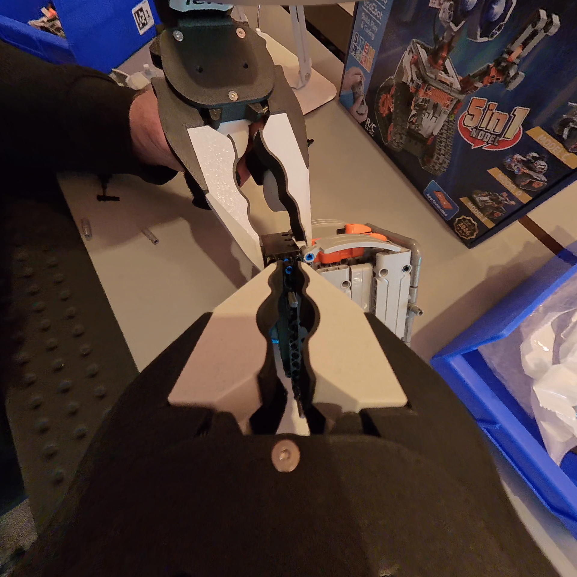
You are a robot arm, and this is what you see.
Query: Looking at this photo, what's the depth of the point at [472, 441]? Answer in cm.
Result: 5.6 cm.
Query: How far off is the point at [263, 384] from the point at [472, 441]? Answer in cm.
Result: 5.2 cm.
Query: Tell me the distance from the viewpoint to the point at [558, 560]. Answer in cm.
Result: 20.5 cm.
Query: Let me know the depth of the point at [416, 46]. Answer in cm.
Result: 26.0 cm.
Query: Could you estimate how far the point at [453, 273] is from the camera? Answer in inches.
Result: 11.8 in.
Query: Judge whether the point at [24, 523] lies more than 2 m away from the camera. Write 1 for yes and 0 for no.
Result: 0
